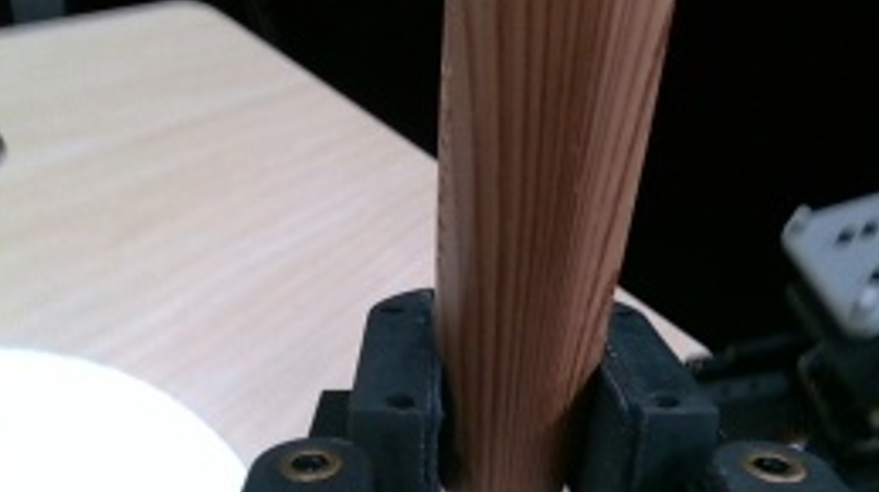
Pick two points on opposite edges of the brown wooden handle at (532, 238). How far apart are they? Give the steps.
Real size ≈ 2.1 cm
Edge pixels: (440, 233), (626, 244)
Size in the image = √((626 - 440)² + (244 - 233)²) = 186 px
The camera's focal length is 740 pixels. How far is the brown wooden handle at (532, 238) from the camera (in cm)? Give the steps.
Distance from the camera = focal length × real size / size in the image = 740 × 2.1 / 186 = 8.4 cm
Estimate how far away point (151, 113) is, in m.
0.456
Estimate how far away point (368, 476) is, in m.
0.074
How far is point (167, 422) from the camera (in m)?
0.302
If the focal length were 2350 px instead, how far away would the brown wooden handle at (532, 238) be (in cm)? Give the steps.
Distance from the camera = focal length × real size / size in the image = 2350 × 2.1 / 186 = 26.5 cm
